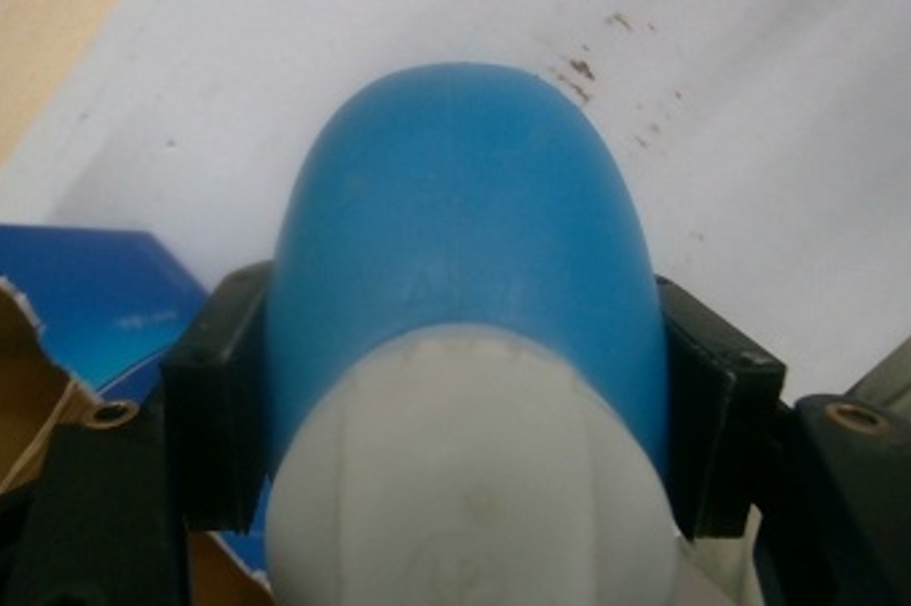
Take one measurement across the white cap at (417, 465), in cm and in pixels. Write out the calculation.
Real span: about 4.0 cm
Edges: (282, 465), (649, 465)
Span in the image = 649 - 282 = 367 px
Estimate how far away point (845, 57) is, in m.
0.32
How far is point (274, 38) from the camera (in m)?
0.37
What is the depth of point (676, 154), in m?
0.34
